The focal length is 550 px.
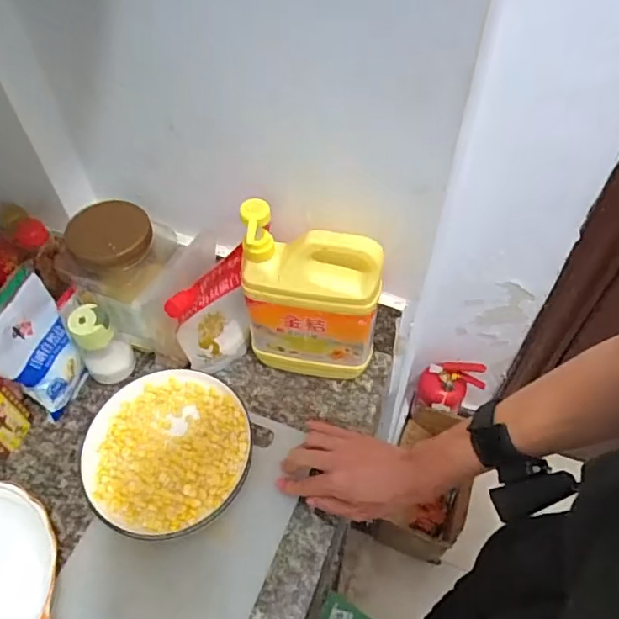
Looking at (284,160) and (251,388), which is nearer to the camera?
(284,160)

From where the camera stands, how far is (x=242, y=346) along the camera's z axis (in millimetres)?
719

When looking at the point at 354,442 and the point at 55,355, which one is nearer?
the point at 354,442

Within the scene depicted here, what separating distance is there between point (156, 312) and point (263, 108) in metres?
0.231

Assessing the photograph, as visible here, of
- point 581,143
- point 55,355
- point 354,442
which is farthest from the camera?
point 581,143

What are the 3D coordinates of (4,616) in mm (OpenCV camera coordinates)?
(-288, 290, 517)

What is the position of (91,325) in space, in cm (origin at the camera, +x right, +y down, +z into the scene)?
(-24.7, 1.8, 62.1)

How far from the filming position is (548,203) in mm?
1060

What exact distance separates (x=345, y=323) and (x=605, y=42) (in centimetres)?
68.8

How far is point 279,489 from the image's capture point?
2.046ft

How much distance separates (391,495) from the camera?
539 mm

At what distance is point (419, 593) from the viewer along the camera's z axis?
127.5cm

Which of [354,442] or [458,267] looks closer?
[354,442]

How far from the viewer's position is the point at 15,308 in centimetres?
61.0

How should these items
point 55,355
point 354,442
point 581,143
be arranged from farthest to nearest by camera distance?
point 581,143 → point 55,355 → point 354,442

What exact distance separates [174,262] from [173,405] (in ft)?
0.549

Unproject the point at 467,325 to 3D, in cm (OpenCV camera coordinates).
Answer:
(35.3, 3.7, 122.6)

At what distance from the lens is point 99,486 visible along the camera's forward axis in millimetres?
582

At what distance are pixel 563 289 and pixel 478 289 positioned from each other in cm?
15.9

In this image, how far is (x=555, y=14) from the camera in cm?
77.9

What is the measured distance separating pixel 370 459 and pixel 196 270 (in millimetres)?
296

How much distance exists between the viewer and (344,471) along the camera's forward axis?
56.7 centimetres

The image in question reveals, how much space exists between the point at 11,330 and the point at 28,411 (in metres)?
0.111
